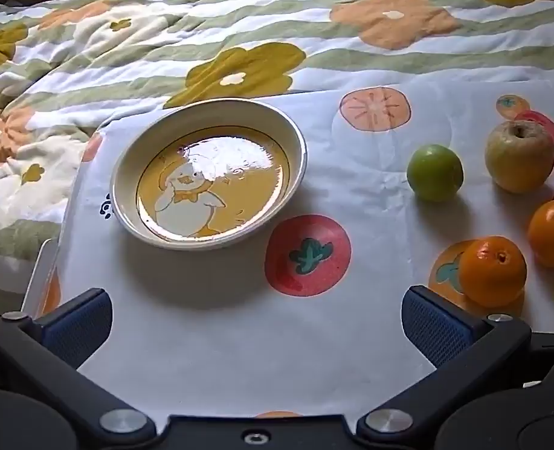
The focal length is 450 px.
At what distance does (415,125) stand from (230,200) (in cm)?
21.9

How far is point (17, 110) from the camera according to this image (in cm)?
95.5

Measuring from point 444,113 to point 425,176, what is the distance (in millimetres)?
136

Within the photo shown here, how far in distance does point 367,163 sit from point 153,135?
235 millimetres

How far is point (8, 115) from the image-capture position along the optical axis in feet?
3.123

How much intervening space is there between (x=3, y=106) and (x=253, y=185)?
0.907 metres

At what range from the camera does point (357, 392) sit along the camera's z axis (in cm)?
31.9

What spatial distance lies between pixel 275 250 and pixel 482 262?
180 millimetres

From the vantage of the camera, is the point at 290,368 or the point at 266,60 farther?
the point at 266,60

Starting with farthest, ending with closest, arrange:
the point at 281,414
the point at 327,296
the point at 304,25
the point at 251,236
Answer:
the point at 304,25 → the point at 251,236 → the point at 327,296 → the point at 281,414

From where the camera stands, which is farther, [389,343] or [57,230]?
[57,230]

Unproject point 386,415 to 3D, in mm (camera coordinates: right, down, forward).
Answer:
(18, 30, 66)

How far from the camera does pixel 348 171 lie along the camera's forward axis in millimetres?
445

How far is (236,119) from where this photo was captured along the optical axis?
490mm

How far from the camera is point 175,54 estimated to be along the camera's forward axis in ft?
3.210

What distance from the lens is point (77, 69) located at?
3.330 ft

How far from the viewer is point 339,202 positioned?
1.394 ft

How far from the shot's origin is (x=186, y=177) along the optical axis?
1.517 feet

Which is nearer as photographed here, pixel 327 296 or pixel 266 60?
pixel 327 296

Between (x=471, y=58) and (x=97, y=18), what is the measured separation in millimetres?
971

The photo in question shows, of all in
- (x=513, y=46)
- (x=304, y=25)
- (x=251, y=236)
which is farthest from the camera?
(x=304, y=25)

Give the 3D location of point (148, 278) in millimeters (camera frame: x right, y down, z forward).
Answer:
(-117, 51, 402)

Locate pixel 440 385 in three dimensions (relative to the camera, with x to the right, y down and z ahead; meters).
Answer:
(0.029, 0.029, 0.073)
